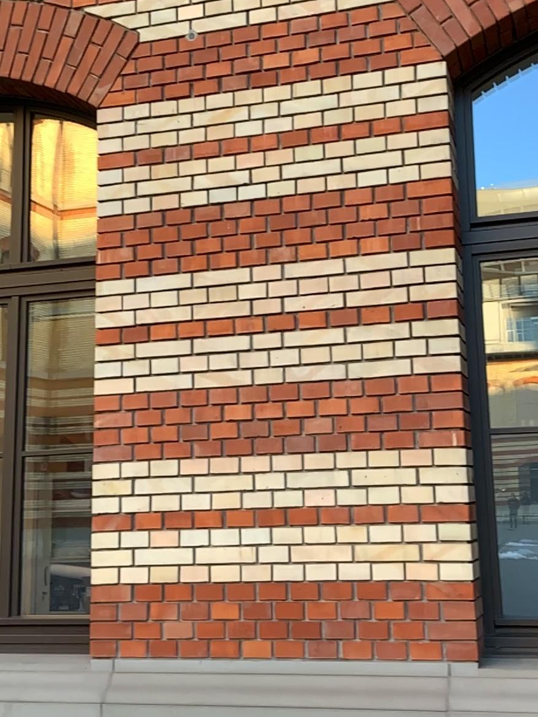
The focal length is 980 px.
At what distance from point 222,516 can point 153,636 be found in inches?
21.7

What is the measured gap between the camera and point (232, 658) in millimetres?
3821

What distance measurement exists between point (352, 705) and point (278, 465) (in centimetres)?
92

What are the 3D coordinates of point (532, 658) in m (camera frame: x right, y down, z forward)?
(0.95, 1.08, 3.54)

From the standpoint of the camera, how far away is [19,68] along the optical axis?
4585 millimetres

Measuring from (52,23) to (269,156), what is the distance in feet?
4.25

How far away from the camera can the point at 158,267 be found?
4.17 m

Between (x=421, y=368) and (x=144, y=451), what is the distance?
119cm

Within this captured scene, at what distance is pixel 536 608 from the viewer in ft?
12.4

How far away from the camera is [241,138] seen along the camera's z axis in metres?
4.13

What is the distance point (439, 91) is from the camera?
3.87 metres

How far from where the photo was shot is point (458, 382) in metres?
3.74

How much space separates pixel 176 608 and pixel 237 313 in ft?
3.93

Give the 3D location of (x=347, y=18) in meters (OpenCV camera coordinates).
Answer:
(0.33, -1.43, 4.05)

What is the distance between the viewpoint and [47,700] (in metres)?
3.97

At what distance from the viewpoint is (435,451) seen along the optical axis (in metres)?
3.71

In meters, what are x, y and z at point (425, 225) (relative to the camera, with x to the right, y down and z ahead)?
(0.62, -0.52, 3.83)

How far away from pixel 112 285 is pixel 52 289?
524 millimetres
